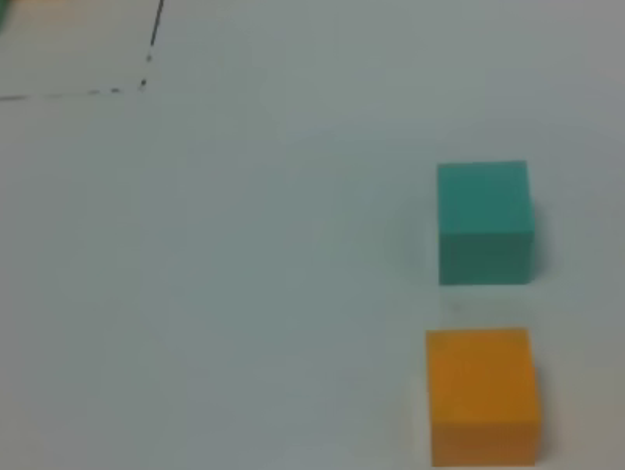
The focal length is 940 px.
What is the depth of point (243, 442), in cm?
38.3
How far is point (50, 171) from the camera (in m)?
0.488
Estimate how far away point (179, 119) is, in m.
0.502
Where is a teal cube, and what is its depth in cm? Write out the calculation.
Location: (484, 196)
Edge pixels: (485, 162), (487, 283)
Span in pixels = √((487 - 485)² + (283 - 162)²) = 121 px
Actual span ≈ 5.3 cm
Distance = focal length × actual span / span in pixels = 940 × 5.3 / 121 = 41.2 cm
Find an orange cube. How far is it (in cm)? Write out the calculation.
Location: (481, 371)
Edge pixels: (481, 330), (487, 466)
Span in pixels = √((487 - 481)² + (466 - 330)²) = 136 px
Actual span ≈ 5.1 cm
Distance = focal length × actual span / span in pixels = 940 × 5.1 / 136 = 35.2 cm
